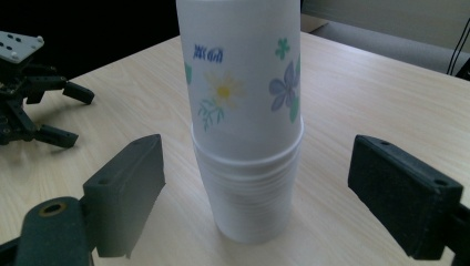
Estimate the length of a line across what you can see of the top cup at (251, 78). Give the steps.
Actual size ≈ 5.7 cm
Edges: (188, 80), (300, 78)
Size in the image = sqrt((300 - 188)^2 + (80 - 78)^2) = 112 px
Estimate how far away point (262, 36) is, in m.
0.098
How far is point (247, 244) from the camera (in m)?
0.208
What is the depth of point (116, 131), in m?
0.336
